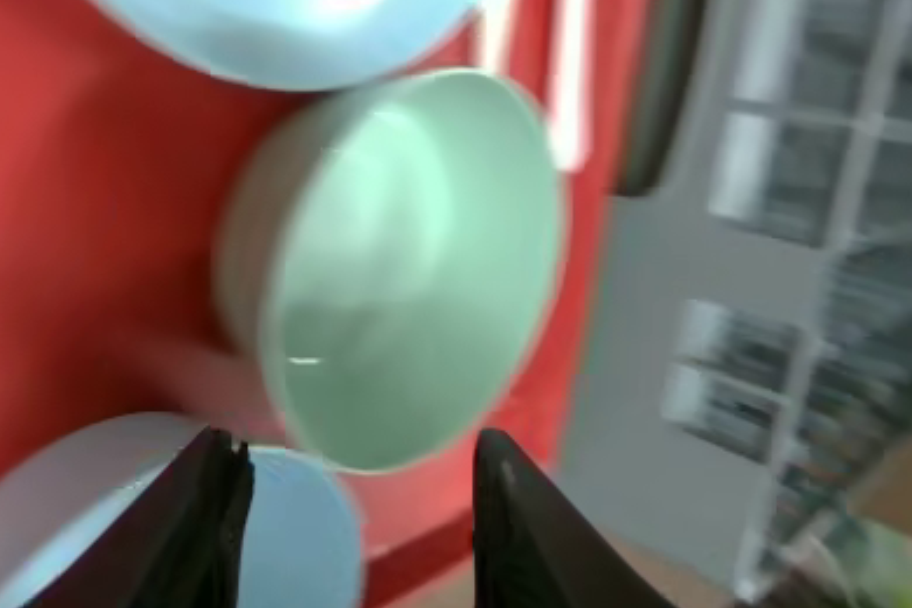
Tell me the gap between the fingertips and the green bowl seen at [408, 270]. I estimate 6.6 in.
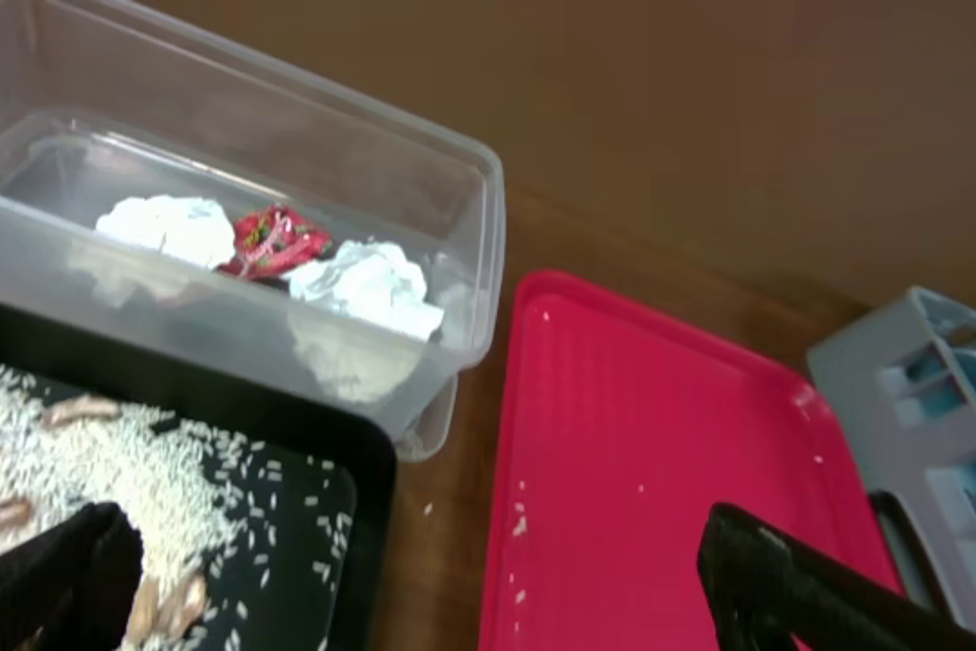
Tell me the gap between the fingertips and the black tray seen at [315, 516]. I estimate 8.6 in.
